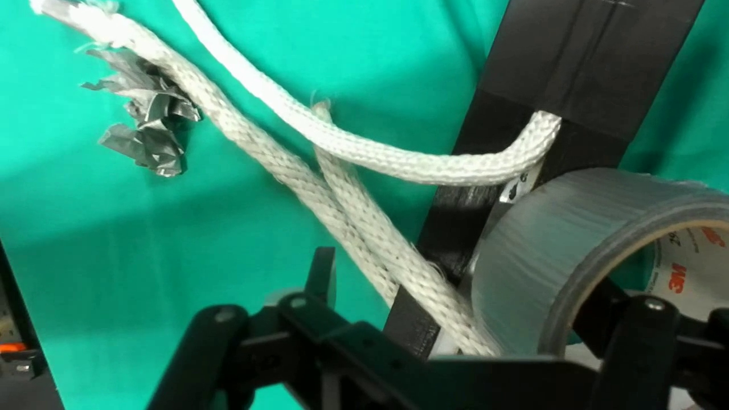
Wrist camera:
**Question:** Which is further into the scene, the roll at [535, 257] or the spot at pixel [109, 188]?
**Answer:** The spot at pixel [109, 188].

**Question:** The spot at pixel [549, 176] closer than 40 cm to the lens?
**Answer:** Yes.

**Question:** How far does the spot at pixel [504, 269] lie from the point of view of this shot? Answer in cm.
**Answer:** 16.2 cm.

